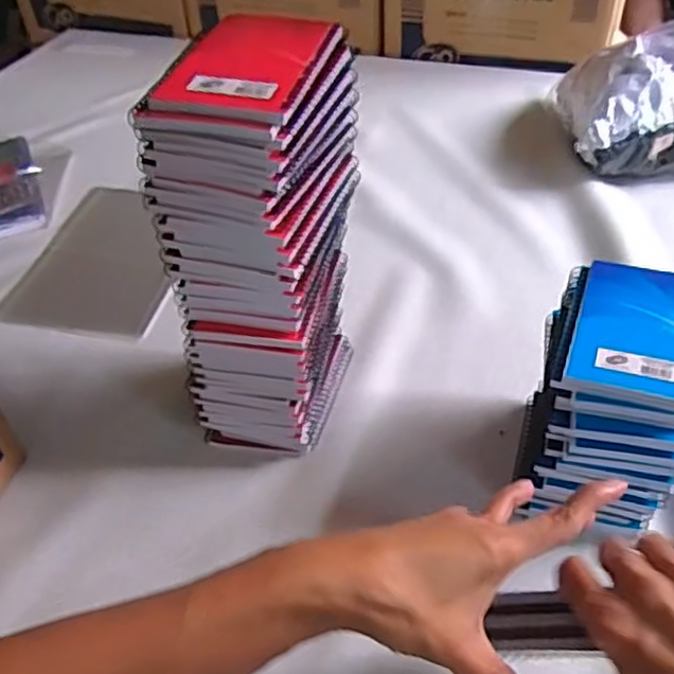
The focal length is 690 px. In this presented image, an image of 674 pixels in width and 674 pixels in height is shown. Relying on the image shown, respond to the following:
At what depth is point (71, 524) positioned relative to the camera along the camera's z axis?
1.771 ft

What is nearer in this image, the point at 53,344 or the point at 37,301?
the point at 53,344

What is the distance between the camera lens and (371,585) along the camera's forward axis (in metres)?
0.265

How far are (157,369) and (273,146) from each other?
1.125 feet

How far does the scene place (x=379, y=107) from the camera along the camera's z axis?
1.097 meters

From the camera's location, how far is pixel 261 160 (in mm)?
425

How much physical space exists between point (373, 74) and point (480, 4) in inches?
7.30

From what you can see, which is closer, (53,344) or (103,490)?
(103,490)

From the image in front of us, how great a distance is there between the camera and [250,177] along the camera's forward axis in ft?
1.420

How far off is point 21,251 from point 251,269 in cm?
50.2

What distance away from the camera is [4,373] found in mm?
672

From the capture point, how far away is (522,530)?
30.4 centimetres

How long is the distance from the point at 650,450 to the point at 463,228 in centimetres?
42.6

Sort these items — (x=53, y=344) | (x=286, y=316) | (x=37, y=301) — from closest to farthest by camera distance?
(x=286, y=316) < (x=53, y=344) < (x=37, y=301)

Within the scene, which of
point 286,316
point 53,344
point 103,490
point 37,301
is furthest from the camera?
point 37,301

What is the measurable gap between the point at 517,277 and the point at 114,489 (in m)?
0.462

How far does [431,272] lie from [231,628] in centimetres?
57.6

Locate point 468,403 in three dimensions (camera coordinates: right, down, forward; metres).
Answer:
(0.121, 0.064, 0.628)

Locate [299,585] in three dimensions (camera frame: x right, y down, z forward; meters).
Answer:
(-0.015, 0.099, 0.259)

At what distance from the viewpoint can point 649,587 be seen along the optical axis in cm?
28.2

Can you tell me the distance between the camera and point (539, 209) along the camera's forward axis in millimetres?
848

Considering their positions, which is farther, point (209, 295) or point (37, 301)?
point (37, 301)

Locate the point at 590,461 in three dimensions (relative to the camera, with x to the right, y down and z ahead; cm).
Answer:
(18.2, 9.1, 48.1)
